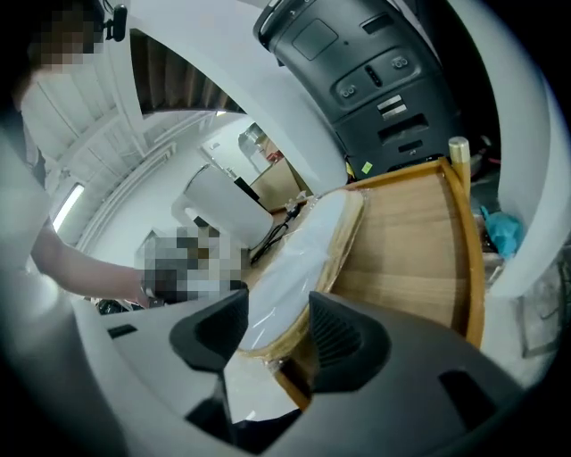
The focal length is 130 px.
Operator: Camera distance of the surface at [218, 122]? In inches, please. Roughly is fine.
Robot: 111 in
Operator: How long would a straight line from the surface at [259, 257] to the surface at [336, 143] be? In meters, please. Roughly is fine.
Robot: 0.91 m
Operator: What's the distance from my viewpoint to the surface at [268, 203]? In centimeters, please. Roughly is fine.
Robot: 96 cm
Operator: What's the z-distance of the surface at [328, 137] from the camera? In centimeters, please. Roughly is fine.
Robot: 74 cm
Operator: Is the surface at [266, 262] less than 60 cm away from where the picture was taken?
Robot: yes
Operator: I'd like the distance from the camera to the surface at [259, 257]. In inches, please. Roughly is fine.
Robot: 13 in
